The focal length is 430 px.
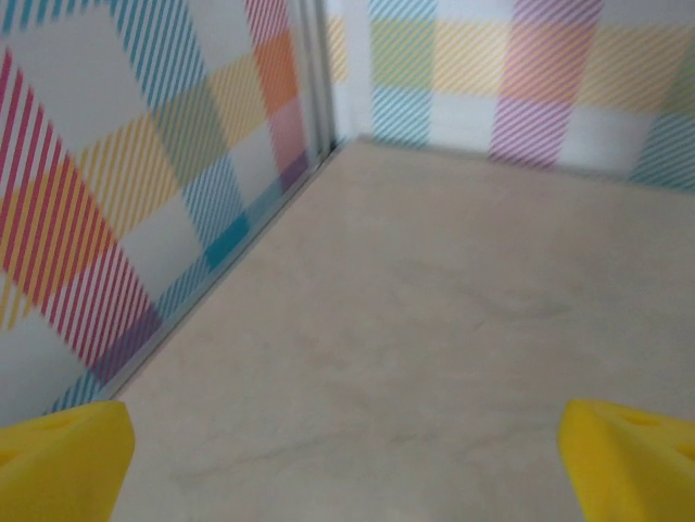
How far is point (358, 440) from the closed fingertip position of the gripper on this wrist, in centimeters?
23.9

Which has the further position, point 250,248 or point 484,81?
point 484,81

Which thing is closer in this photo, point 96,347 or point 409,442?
point 409,442

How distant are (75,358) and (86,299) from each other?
0.054 metres

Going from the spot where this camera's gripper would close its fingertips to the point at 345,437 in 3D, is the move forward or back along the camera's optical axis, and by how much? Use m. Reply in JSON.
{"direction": "forward", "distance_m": 0.221}

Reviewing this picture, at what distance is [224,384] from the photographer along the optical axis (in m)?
0.355

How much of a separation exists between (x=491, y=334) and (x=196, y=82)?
37.3cm

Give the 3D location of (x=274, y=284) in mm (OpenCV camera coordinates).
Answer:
(-68, 22, 436)

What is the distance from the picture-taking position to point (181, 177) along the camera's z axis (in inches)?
17.38

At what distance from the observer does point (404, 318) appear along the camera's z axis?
1.284 feet

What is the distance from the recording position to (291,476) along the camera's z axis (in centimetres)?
29.7

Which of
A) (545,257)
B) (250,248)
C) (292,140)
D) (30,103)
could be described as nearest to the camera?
(30,103)

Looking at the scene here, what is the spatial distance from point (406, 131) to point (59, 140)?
0.445 m

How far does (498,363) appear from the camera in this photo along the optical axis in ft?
1.144

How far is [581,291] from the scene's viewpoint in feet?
1.301

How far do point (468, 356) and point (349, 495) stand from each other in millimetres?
146

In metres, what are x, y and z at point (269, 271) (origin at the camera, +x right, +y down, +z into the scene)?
(-0.075, 0.009, 0.451)

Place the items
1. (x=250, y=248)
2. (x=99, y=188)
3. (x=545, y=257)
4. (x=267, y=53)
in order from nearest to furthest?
1. (x=99, y=188)
2. (x=545, y=257)
3. (x=250, y=248)
4. (x=267, y=53)

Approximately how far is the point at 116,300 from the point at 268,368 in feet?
0.543

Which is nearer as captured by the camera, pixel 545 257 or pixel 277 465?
pixel 277 465

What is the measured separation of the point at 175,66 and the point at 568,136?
463mm

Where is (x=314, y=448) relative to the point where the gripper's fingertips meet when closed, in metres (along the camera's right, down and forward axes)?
(-0.020, 0.100, 0.217)

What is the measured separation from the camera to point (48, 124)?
1.005 ft

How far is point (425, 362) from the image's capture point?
0.355 meters

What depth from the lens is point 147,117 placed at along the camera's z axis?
38.3cm

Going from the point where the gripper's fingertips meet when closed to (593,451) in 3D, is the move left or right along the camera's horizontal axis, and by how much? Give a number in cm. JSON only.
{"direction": "right", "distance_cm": 4.8}

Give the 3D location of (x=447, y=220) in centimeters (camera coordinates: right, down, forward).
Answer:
(12.3, -4.9, 49.1)
